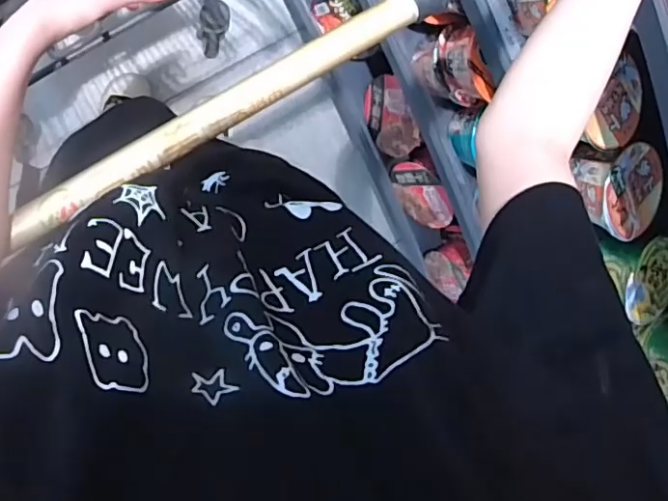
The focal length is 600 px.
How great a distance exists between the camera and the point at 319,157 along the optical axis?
1405mm

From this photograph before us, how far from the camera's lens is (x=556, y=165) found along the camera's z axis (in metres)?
0.377

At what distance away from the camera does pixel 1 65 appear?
1.097ft

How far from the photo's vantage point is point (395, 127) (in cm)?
122.9

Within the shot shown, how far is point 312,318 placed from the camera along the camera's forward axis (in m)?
0.303
